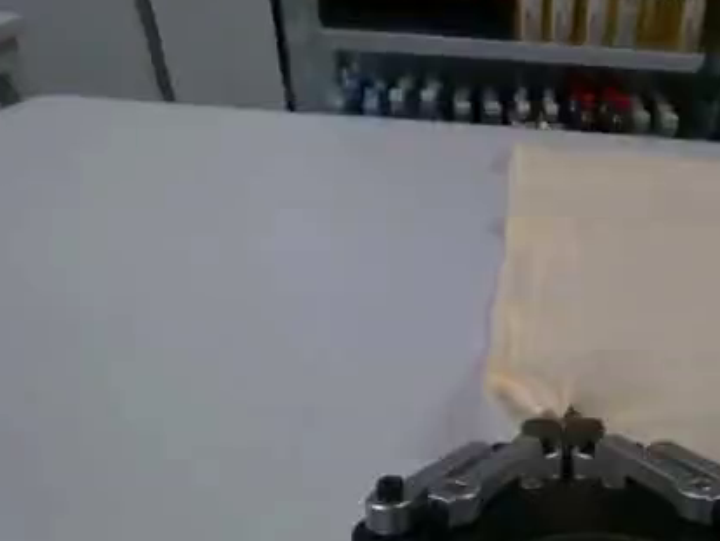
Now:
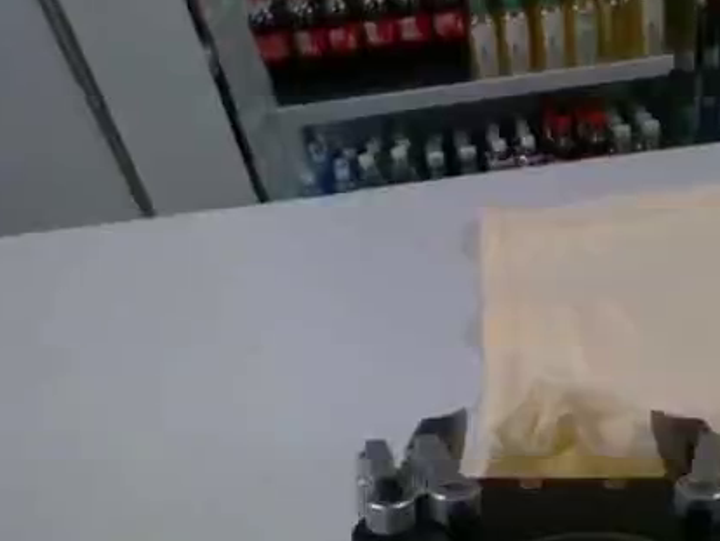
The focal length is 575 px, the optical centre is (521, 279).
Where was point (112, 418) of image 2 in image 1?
[184, 259]
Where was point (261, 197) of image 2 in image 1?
[292, 108]
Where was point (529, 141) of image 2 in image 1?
[553, 109]
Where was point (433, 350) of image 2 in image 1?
[453, 258]
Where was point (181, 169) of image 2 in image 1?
[209, 67]
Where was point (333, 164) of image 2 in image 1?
[363, 92]
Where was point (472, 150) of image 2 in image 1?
[498, 107]
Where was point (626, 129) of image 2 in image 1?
[646, 116]
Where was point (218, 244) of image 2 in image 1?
[272, 139]
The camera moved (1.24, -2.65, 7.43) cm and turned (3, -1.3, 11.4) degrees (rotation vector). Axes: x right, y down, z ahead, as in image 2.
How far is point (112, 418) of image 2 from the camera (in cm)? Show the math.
Match in image 1: (184, 259)
Lens distortion: small
Corrected for the turn = (184, 259) rotated by (-3, 1.3, -11.4) degrees = (206, 354)
Disparity in x = 206 - 112 = 94 px
Pixels from centre = 206 - 521 = -315 px
Depth = (focal length × move right - pixels from centre × move ahead) / disparity = (575 × 1.24 - (-315) × 7.43) / 94 = (713 - (-2340.45)) / 94 = 3053.45 / 94 = 32.5 cm
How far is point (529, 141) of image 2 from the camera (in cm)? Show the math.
Match in image 1: (553, 109)
Lens distortion: small
Corrected for the turn = (553, 109) rotated by (-3, 1.3, -11.4) degrees = (535, 137)
Disparity in x = 535 - 529 = 6 px, too small to triangulate
Estimated depth ≈ 129.2 cm
